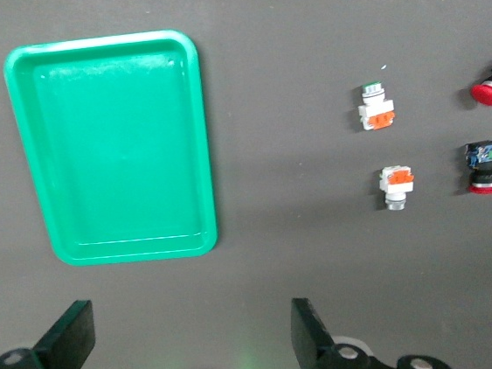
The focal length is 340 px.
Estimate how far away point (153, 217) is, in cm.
54.7
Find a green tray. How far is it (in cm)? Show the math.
Location: (108, 107)
Edge pixels: (98, 37), (123, 262)
Size in pixels = √((123 − 98)² + (262 − 37)²) = 226 px
Actual size ≈ 33.2 cm
Depth = focal length × actual size / size in pixels = 340 × 33.2 / 226 = 49.9 cm
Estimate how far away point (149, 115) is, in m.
0.50
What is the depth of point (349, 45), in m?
0.47
